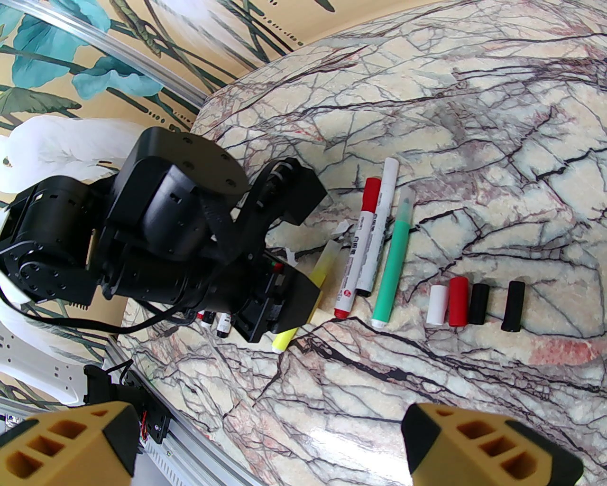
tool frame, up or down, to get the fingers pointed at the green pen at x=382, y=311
Down.

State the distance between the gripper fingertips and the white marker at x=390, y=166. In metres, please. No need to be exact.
0.27m.

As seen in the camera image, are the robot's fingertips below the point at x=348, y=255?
Yes.

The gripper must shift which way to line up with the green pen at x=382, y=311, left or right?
Right.

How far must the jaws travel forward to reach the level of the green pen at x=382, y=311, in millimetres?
148mm.

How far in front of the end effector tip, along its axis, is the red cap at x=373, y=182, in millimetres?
247mm.

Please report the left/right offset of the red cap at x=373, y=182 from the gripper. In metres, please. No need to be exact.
0.10m to the right.

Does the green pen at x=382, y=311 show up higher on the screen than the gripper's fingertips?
Yes.

